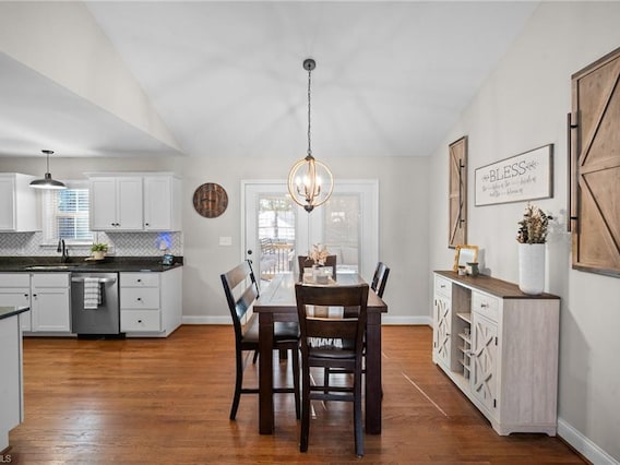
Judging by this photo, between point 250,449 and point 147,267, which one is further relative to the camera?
point 147,267

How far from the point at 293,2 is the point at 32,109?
238 cm

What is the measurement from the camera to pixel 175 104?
3977 mm

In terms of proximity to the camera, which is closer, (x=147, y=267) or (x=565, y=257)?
(x=565, y=257)

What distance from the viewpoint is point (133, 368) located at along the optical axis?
3628mm

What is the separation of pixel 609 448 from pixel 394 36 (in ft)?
10.5

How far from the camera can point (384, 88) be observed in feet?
12.3

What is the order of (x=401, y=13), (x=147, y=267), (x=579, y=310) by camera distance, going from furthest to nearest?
(x=147, y=267) → (x=401, y=13) → (x=579, y=310)

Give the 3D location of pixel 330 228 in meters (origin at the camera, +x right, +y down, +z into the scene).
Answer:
(0.28, -0.05, 5.05)

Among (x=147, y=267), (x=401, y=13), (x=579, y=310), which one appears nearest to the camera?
(x=579, y=310)

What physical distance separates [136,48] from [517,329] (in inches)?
146

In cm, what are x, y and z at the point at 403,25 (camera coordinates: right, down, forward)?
(76, -169, 300)

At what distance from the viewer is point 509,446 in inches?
90.9

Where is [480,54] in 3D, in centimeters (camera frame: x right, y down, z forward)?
(150, -157, 322)

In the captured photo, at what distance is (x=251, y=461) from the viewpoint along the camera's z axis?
2.19 m

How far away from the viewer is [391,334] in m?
4.65

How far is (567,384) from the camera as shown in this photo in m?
2.35

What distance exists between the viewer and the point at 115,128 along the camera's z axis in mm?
3690

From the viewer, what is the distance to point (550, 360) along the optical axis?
2.41m

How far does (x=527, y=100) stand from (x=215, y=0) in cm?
250

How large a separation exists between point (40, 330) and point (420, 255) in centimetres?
487

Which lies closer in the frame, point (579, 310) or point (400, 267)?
point (579, 310)

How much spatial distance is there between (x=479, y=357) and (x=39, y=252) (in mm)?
5575
